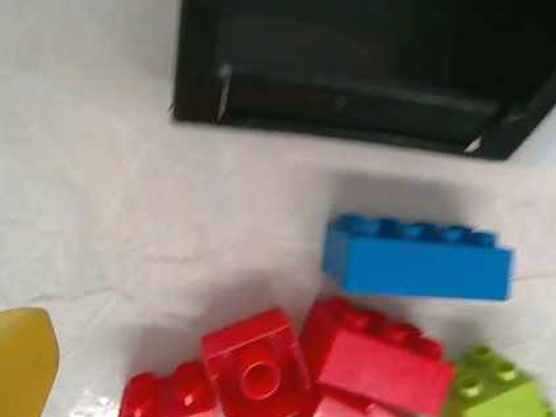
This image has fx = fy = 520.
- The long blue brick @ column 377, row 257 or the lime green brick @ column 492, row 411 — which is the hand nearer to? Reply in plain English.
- The long blue brick is nearest.
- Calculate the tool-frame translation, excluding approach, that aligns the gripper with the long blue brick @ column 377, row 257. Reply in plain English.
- Aligning the claw with the long blue brick @ column 377, row 257 in the gripper's own frame takes 0.9 inches right and 1.6 inches down.
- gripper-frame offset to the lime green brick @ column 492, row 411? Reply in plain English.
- Go 2.6 inches right, 3.8 inches down and 2.2 inches forward.
